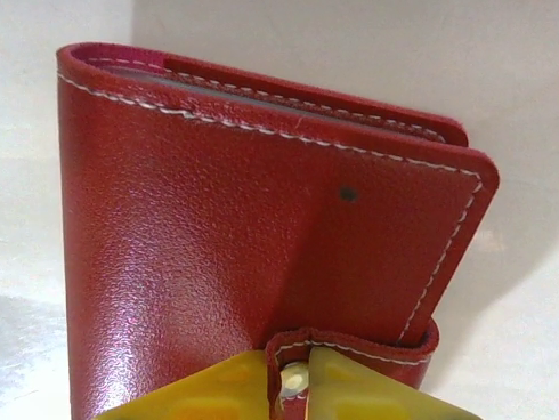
In this photo, of point column 294, row 148 and point column 33, row 208, the more distant one is point column 33, row 208.
From where the picture was taken, point column 67, row 120 is about 7.3 centimetres away.
Point column 176, row 409 appears at a camera distance of 6.9 centimetres.
Point column 443, row 164 sits 7.1 centimetres from the camera.
